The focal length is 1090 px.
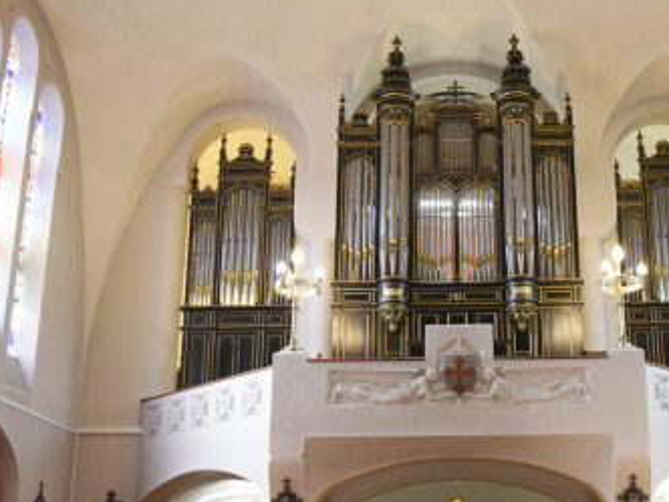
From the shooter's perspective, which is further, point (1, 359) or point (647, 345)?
point (647, 345)

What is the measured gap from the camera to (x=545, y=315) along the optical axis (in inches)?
687

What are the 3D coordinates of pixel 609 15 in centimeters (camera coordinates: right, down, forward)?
(449, -386, 1735)

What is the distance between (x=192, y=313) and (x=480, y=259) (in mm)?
5082

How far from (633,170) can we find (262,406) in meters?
9.96

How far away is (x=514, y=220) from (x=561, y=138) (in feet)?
5.75

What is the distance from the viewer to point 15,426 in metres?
16.0

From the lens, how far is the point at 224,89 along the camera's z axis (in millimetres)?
19402

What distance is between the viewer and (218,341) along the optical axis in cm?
1893

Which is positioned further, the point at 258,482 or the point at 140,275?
the point at 140,275

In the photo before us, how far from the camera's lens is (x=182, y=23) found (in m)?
17.4

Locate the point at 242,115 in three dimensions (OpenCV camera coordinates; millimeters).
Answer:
(-1619, -2424, 19752)

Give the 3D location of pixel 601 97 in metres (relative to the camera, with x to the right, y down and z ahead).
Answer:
(4.67, -2.69, 18.61)

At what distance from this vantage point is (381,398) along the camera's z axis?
48.2 feet

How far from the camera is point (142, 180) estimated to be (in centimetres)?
1935

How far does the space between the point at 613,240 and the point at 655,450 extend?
446 cm

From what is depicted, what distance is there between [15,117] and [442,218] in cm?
688

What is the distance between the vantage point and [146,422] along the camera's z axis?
1807cm

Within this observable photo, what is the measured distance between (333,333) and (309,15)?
17.1 feet

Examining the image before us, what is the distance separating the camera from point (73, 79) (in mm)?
17702

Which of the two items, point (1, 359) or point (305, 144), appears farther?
point (305, 144)
